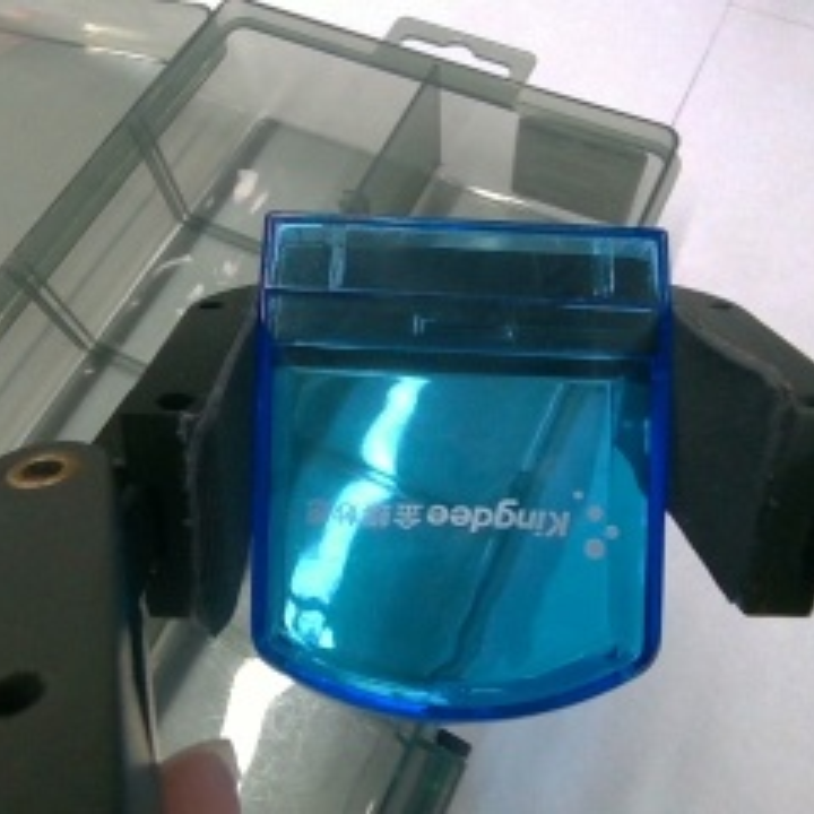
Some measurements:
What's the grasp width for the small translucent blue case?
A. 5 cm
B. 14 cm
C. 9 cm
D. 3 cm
A
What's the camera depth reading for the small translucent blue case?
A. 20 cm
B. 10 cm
B
